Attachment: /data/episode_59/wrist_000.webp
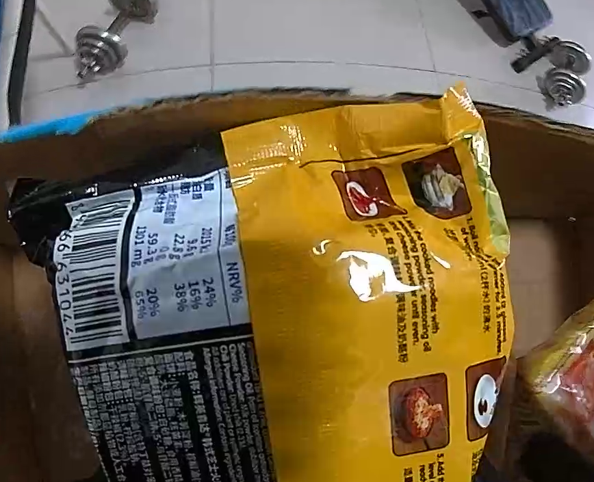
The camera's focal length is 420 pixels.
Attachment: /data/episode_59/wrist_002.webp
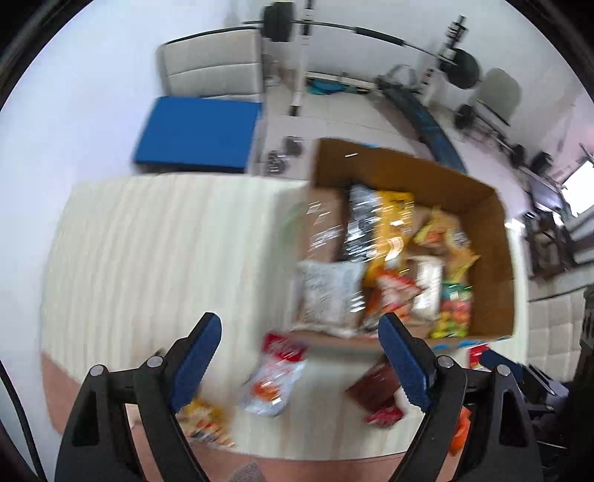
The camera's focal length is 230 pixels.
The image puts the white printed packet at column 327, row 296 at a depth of 28.4 cm.
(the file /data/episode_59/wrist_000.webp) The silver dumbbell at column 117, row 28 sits 92.6 cm from the camera.
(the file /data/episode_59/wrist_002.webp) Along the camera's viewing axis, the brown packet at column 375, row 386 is 28.1 cm out.
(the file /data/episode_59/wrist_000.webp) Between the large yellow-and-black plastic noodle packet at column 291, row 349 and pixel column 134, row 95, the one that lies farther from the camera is pixel column 134, row 95.
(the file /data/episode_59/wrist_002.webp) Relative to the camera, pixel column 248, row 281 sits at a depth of 32.2 cm.
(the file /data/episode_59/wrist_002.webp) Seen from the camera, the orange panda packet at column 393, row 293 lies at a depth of 27.2 cm.
